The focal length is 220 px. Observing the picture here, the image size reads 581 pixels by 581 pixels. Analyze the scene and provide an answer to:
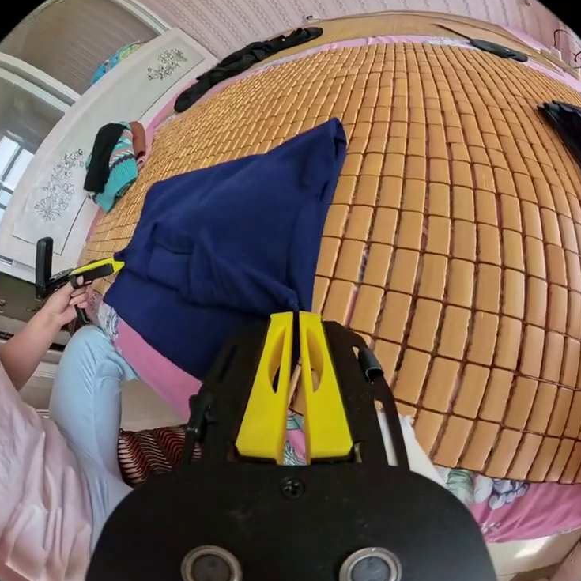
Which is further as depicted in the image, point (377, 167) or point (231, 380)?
point (377, 167)

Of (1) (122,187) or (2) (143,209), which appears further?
(1) (122,187)

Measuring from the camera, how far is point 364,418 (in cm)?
6.1

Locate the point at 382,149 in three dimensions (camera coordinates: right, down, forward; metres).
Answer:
(0.095, -0.151, 0.200)

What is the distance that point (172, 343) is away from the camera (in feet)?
0.774

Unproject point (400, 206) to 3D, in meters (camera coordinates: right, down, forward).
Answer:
(0.094, -0.074, 0.173)

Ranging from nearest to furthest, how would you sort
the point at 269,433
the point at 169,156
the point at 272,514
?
the point at 272,514 < the point at 269,433 < the point at 169,156

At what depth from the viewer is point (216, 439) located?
5.5 cm

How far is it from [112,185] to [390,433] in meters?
0.920

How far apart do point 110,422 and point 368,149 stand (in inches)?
24.01

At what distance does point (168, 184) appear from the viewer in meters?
0.362

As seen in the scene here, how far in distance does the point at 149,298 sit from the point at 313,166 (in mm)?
271

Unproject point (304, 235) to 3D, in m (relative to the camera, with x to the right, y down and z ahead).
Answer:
(0.012, -0.048, 0.191)

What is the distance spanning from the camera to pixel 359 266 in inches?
6.75

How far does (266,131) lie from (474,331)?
1.278 feet

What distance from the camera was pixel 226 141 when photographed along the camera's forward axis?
370 millimetres

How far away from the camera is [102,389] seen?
0.338 m

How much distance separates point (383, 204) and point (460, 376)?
150 mm

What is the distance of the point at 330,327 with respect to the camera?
0.334 ft

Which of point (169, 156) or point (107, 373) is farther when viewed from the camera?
point (169, 156)

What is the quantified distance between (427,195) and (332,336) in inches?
6.33

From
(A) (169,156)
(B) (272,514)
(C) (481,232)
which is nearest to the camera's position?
(B) (272,514)

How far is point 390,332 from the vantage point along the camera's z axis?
14.6 cm
